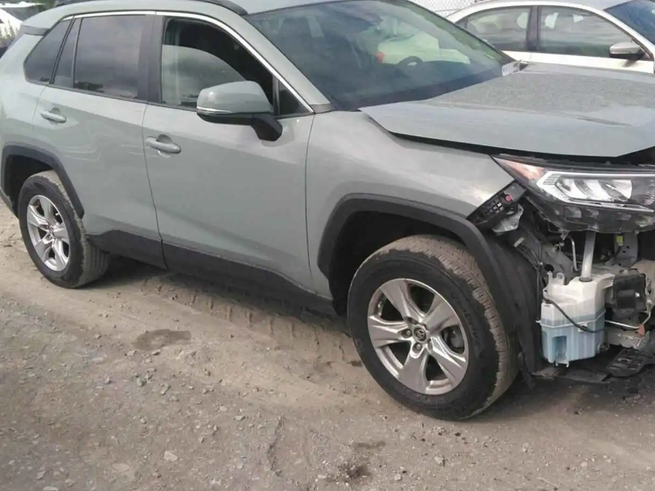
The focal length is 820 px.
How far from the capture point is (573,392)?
383cm

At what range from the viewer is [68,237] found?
17.8 ft

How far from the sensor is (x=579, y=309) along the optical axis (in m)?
3.13

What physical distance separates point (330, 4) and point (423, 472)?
8.27ft

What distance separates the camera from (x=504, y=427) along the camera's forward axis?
3.60 m

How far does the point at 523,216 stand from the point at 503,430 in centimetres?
99

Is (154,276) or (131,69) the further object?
(154,276)

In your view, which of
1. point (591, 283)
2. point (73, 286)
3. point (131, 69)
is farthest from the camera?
point (73, 286)

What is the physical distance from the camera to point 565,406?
3717 millimetres

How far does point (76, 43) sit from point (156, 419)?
2.53 metres

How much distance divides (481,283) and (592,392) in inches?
38.8

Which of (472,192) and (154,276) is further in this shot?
(154,276)

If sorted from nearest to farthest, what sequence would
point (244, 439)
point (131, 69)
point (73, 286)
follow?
point (244, 439), point (131, 69), point (73, 286)

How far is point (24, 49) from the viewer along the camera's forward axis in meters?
5.58

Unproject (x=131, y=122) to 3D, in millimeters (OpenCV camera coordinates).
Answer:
(-1087, -684, 4571)

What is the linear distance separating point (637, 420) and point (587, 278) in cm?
84

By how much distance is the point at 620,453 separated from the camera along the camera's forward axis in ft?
11.0

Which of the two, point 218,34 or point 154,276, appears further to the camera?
point 154,276

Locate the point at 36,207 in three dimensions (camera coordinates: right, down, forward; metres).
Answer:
(-1.98, -0.26, 5.67)

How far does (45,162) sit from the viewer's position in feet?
17.5

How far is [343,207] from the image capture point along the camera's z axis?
3.61m

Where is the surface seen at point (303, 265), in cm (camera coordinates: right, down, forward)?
(-11, 10, 393)

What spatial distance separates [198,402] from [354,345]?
871 mm
